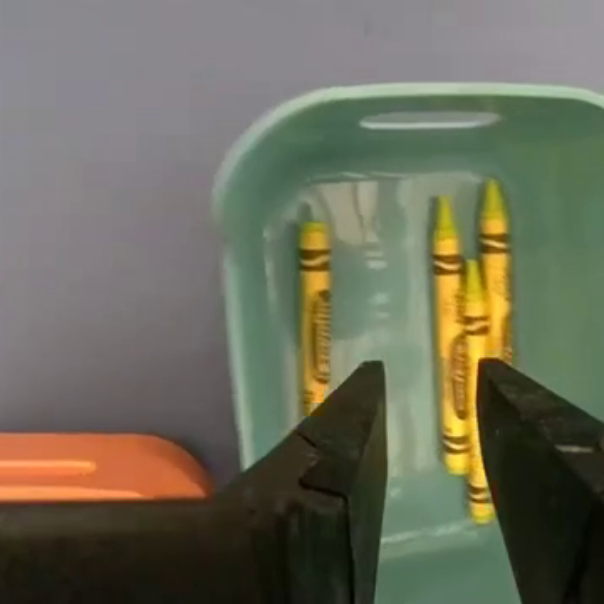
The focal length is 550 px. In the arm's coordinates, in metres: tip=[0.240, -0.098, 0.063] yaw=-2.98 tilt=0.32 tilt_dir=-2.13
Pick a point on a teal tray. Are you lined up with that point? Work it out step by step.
Teal tray: at (361, 150)
Where the gripper would land: (365, 339)
Error right in the image ≈ -0.003 m
Error up in the image ≈ 0.056 m
Image right, in the arm's axes = (cos(yaw), sin(yaw)) = (cos(-2.98), sin(-2.98)) = (-0.987, -0.161)
Image up, in the arm's axes = (-sin(yaw), cos(yaw)) = (0.161, -0.987)
Move = error right × image right + error up × image up = -0.003 × (-0.987, -0.161) + 0.056 × (0.161, -0.987) = (0.012, -0.055) m
Goal = tip + move = (0.240, -0.098) + (0.012, -0.055) = (0.252, -0.153) m
Length of the move = √(0.012² + (-0.055)²) = 0.056 m
Lined up (within 0.02 m)? 0.056 ≥ 0.02, so no
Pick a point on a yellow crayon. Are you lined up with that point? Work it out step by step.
Yellow crayon: at (450, 344)
Where the gripper would land: (365, 339)
Error right in the image ≈ 0.026 m
Error up in the image ≈ -0.002 m
Image right, in the arm's axes = (cos(yaw), sin(yaw)) = (cos(-2.98), sin(-2.98)) = (-0.987, -0.161)
Image up, in the arm's axes = (-sin(yaw), cos(yaw)) = (0.161, -0.987)
Move = error right × image right + error up × image up = 0.026 × (-0.987, -0.161) + (-0.002) × (0.161, -0.987) = (-0.026, -0.002) m
Goal = tip + move = (0.240, -0.098) + (-0.026, -0.002) = (0.214, -0.100) m
Length of the move = √((-0.026)² + (-0.002)²) = 0.026 m
Lined up (within 0.02 m)? 0.026 ≥ 0.02, so no
